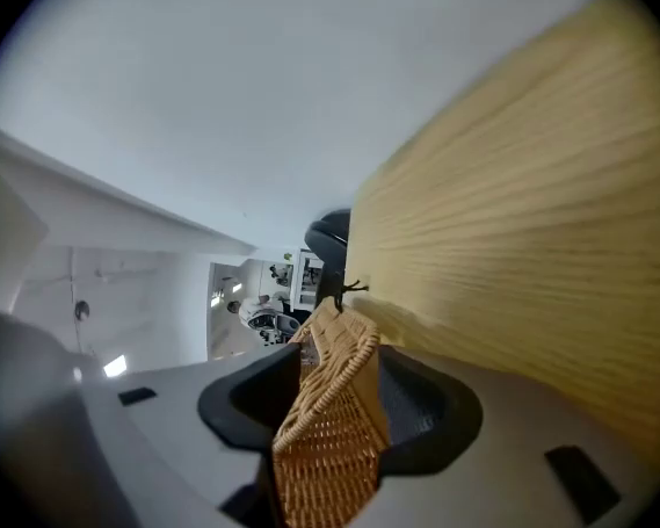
Is pixel 435,203 nearer to the point the photo was taken from than pixel 251,266? (Y/N)
Y
Depth check: is pixel 193,156 in front of pixel 207,192 from the camera's point of view? (Y/N)
Y
How far is pixel 457,171 from pixel 207,192?
17.1 in
Quick one: pixel 209,255 nearer the lens than pixel 449,152? (Y/N)
N
I'd like the distance from the camera to pixel 457,171.
3.0 in
How far is pixel 209,255 away from pixel 449,152?
122.9 in
